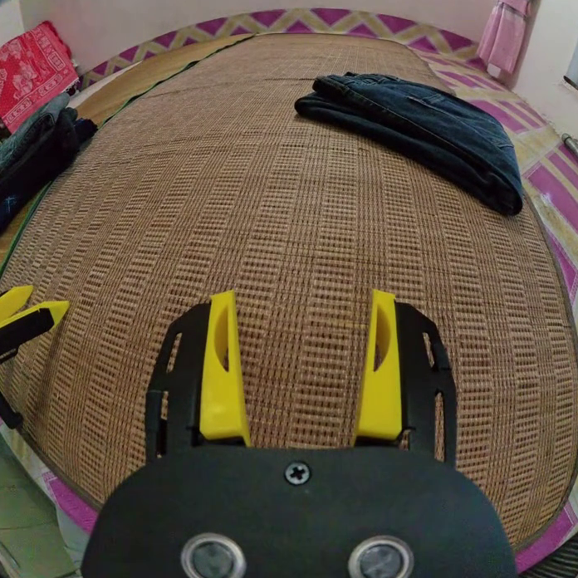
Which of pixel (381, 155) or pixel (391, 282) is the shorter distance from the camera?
pixel (391, 282)
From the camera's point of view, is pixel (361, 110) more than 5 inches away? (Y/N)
Y
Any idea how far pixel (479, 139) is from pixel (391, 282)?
11.4 inches
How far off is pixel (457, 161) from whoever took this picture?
9.2 inches
